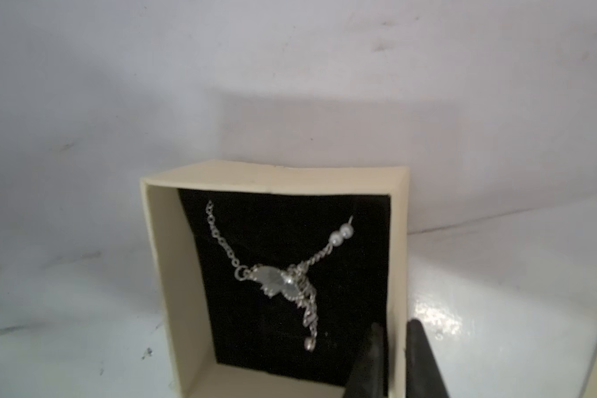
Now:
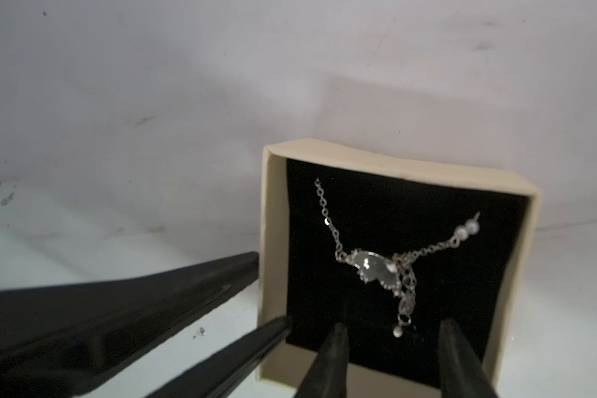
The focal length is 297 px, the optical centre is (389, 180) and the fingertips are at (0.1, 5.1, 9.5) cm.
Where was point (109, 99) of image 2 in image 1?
[28, 128]
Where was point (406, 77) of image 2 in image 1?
[310, 84]
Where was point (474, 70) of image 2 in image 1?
[375, 71]
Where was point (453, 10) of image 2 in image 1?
[350, 13]
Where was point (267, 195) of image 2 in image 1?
[153, 225]
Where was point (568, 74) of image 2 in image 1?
[466, 69]
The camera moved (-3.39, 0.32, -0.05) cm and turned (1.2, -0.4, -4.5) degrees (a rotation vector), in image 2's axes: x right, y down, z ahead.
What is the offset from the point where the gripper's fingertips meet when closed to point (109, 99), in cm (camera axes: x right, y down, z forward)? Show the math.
In image 1: (28, 128)
Lens distortion: small
With the camera's turn undone = (28, 128) rotated by (-1.2, 0.4, 4.5) degrees = (40, 107)
Parallax in x = 40 - 109 = -69 px
Pixels from centre = 40 - 389 = -349 px
Depth = (focal length × move right - pixels from centre × move ahead) / parallax = (297 × (-3.39) - (-349) × (-0.05)) / (-69) = (-1006.83 - 17.45) / (-69) = -1024.28 / (-69) = 14.8 cm
Right of the camera ≈ -14.0 cm
Down from the camera ≈ -3.7 cm
Offset = (right, down, depth) - fingertips = (-14.0, -3.7, 14.8) - (0.1, 5.1, 9.5) = (-14.1, -8.8, 5.3) cm
Would the fingertips close on that exact spot? no
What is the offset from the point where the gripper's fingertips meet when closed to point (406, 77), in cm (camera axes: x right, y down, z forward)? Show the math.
In image 1: (310, 84)
Lens distortion: small
With the camera's turn undone = (310, 84) rotated by (-1.2, 0.4, 4.5) degrees = (320, 85)
Parallax in x = 320 - 406 = -86 px
Pixels from centre = 320 - 389 = -69 px
Depth = (focal length × move right - pixels from centre × move ahead) / parallax = (297 × (-3.39) - (-69) × (-0.05)) / (-86) = (-1006.83 - 3.45) / (-86) = -1010.28 / (-86) = 11.7 cm
Right of the camera ≈ 0.7 cm
Down from the camera ≈ -3.8 cm
Offset = (right, down, depth) - fingertips = (0.7, -3.8, 11.7) - (0.1, 5.1, 9.5) = (0.6, -8.9, 2.2) cm
Would the fingertips close on that exact spot? no
